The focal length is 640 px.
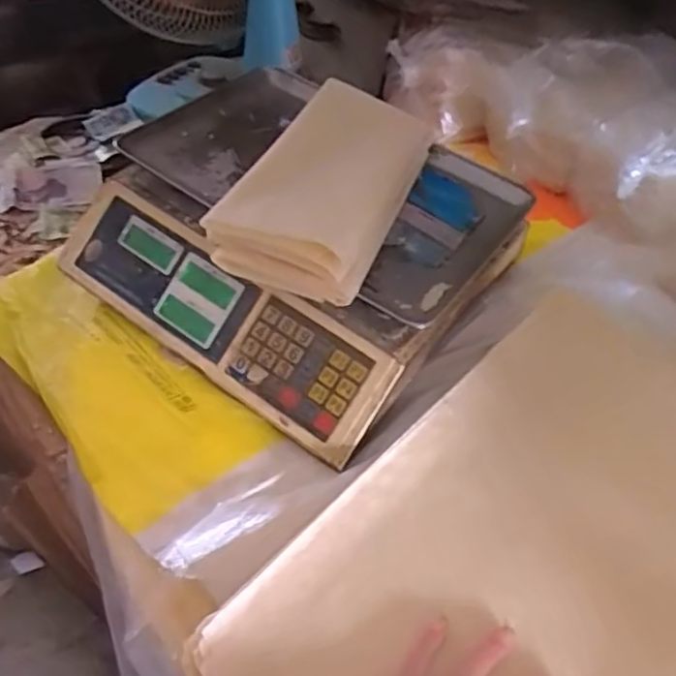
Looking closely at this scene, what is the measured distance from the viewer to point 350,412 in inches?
19.85

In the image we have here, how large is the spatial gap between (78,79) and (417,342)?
1328mm

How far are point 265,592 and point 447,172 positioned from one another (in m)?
0.425

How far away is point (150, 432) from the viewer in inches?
20.07

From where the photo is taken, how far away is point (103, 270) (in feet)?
1.893

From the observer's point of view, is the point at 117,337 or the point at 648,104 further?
the point at 648,104

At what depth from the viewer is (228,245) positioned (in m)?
0.481

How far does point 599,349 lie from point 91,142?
68.6 cm

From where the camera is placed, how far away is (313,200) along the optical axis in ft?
1.632

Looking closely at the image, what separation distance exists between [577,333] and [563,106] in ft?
1.089

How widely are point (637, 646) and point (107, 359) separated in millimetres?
453

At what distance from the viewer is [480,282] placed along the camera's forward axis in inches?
22.58

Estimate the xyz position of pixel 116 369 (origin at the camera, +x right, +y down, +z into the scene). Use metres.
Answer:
(-0.190, 0.027, 0.550)

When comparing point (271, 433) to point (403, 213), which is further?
point (403, 213)

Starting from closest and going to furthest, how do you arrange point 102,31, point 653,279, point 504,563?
point 504,563, point 653,279, point 102,31

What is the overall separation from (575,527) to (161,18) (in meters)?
0.778

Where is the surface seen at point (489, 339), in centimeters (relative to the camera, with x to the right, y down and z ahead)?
(14.3, 0.1, 60.4)

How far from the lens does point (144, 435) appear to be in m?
0.508

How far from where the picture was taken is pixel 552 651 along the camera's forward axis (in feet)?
1.351

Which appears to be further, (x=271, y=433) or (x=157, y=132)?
(x=157, y=132)

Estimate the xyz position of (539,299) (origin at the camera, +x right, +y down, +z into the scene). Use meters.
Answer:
(0.198, -0.038, 0.629)

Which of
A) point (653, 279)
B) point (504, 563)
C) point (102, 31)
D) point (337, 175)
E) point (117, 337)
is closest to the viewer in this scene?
point (504, 563)

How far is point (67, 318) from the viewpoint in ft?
2.002
